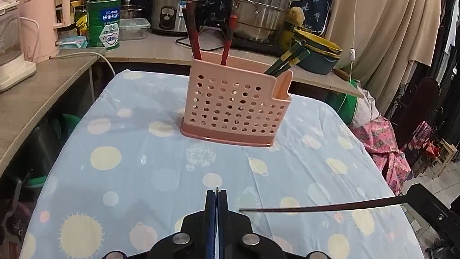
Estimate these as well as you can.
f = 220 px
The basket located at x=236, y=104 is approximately 17.8 centimeters in width.
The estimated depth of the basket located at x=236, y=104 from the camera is 35.8 centimeters.
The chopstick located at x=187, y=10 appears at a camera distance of 24.9 centimeters.
